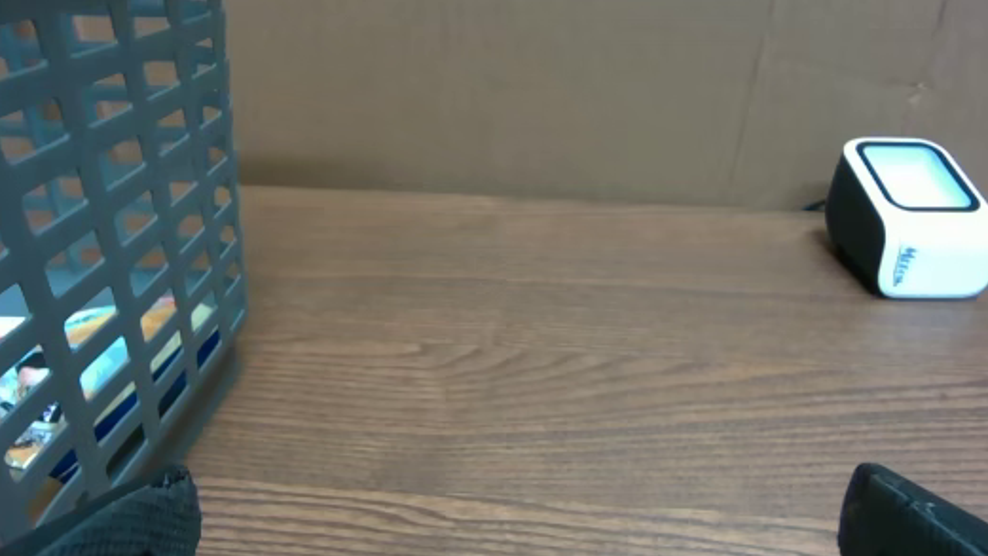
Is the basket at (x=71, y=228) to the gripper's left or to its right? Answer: My answer: left.
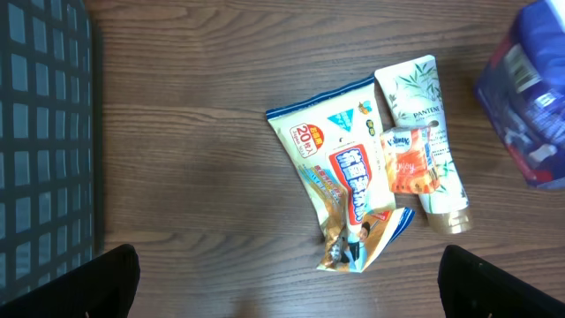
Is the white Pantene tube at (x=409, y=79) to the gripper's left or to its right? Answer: My answer: right.
